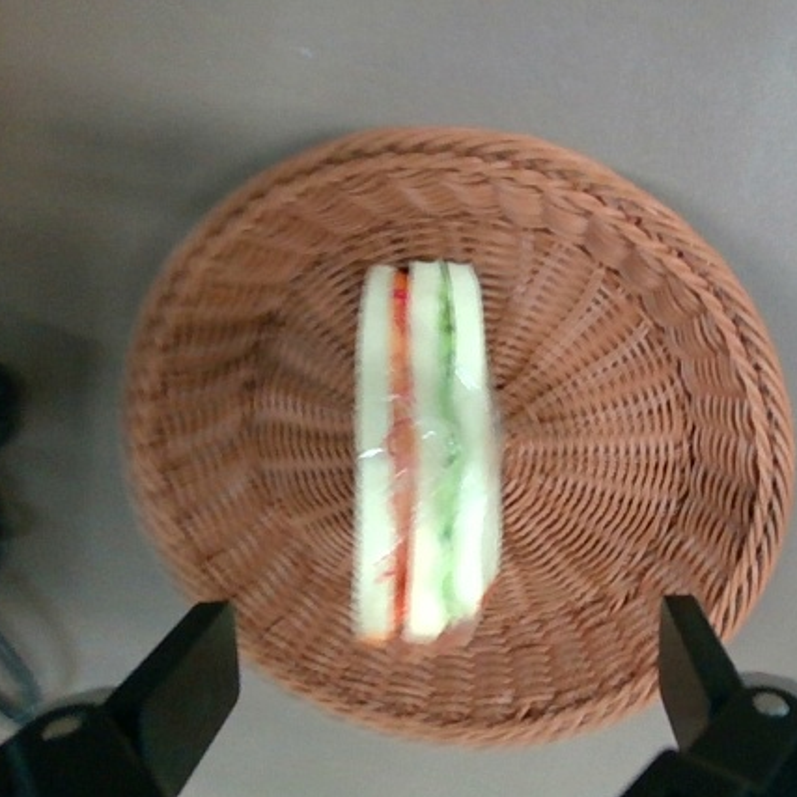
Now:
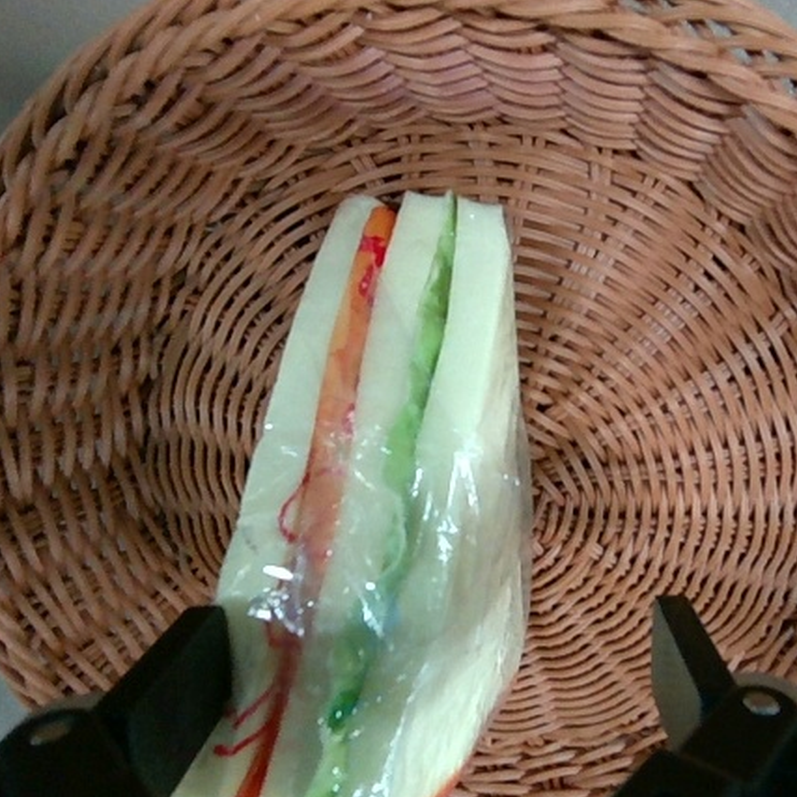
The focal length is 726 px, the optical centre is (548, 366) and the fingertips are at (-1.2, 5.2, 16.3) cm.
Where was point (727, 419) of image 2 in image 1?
[614, 389]
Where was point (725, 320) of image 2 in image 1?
[606, 328]
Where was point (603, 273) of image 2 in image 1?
[531, 302]
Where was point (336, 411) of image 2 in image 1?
[402, 388]
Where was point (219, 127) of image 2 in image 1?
[297, 229]
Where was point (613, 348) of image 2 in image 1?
[539, 347]
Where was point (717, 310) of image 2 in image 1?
[601, 323]
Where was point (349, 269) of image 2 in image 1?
[387, 308]
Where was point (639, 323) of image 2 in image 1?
[553, 332]
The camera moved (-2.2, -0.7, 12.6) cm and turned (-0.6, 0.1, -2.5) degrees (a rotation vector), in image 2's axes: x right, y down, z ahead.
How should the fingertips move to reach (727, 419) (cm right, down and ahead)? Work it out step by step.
Same point in image 1: (614, 389)
Lens distortion: small
With the camera's turn undone = (614, 389) rotated by (0.6, -0.1, 2.5) degrees = (612, 384)
Shift in x = 612 - 727 = -115 px
Pixels from centre = 612 - 548 = 64 px
Depth = (focal length × move right - pixels from centre × move ahead) / shift = (726 × (-2.2) - 64 × 12.6) / (-115) = (-1597.2 - 806.4) / (-115) = -2403.6 / (-115) = 20.9 cm
Right of the camera = (x - centre x) × depth / focal length = (727 - 548) × 20.9 / 726 = 5.2 cm
Down from the camera = (y - centre y) × depth / focal length = (419 - 366) × 20.9 / 726 = 1.5 cm
From the fingertips = (right, down, depth) - fingertips = (5.2, 1.5, 20.9) - (-1.2, 5.2, 16.3) = (6.4, -3.7, 4.6) cm
Between the fingers? no
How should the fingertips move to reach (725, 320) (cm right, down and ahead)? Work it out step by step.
Same point in image 1: (606, 328)
Lens distortion: small
With the camera's turn undone = (606, 328) rotated by (0.6, -0.1, 2.5) degrees = (607, 323)
Shift in x = 607 - 725 = -118 px
Pixels from centre = 607 - 548 = 59 px
Depth = (focal length × move right - pixels from centre × move ahead) / shift = (726 × (-2.2) - 59 × 12.6) / (-118) = (-1597.2 - 743.4) / (-118) = -2340.6 / (-118) = 19.8 cm
Right of the camera = (x - centre x) × depth / focal length = (725 - 548) × 19.8 / 726 = 4.8 cm
Down from the camera = (y - centre y) × depth / focal length = (320 - 366) × 19.8 / 726 = -1.3 cm
From the fingertips = (right, down, depth) - fingertips = (4.8, -1.3, 19.8) - (-1.2, 5.2, 16.3) = (6.0, -6.5, 3.5) cm
Between the fingers? no
